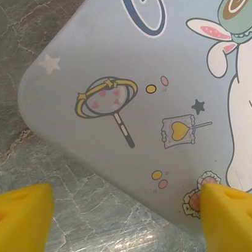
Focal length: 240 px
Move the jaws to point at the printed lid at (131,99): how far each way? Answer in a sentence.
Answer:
Lining the jaws up with the printed lid at (131,99) requires a translation of 0.2 cm right and 3.5 cm up.
